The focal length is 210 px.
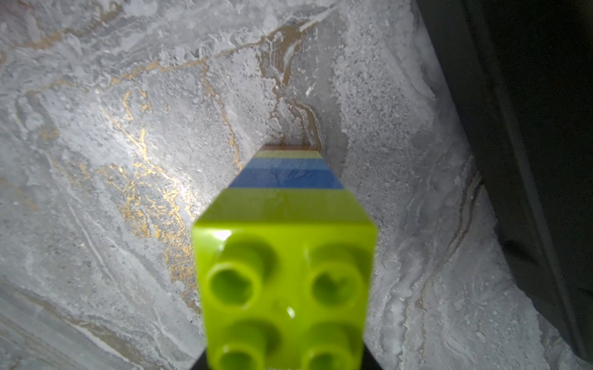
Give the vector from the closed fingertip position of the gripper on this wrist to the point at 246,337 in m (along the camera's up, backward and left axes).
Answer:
(0.014, 0.043, 0.011)

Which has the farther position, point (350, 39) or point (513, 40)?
point (350, 39)

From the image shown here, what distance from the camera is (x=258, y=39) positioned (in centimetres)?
11.4

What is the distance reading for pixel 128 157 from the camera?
0.127 m

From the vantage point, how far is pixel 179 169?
13.0cm

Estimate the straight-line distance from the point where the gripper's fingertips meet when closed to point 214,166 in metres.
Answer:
0.083

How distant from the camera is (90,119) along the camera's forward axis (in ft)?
0.395

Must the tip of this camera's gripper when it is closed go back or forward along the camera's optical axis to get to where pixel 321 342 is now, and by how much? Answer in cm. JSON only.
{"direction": "back", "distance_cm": 4.3}

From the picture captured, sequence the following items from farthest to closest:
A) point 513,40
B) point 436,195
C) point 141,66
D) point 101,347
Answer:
1. point 101,347
2. point 436,195
3. point 141,66
4. point 513,40

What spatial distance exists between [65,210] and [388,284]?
0.761 feet

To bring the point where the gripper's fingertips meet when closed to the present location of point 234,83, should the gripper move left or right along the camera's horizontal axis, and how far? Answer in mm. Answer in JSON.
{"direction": "left", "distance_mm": 31}

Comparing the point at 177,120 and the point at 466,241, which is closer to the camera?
the point at 177,120

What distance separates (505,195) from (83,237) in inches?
10.40

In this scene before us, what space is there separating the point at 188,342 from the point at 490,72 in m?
0.246

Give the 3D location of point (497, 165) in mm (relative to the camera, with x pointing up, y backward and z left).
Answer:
(8, -110, -112)

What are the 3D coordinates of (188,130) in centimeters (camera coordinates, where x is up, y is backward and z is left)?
(2.8, -12.5, 5.9)

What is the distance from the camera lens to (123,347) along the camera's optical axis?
0.544ft

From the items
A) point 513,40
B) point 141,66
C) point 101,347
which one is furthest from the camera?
point 101,347

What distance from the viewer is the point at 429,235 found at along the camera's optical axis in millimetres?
151

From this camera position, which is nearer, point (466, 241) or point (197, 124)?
point (197, 124)

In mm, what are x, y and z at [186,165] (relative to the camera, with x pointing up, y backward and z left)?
(9, -130, 63)

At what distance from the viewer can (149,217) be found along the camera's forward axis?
0.138m

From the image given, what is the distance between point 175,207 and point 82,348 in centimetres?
14.2

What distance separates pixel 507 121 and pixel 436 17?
55 mm

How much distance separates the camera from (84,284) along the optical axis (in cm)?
14.9

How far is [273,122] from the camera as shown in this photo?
126 millimetres

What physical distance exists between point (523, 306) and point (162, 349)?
0.302m
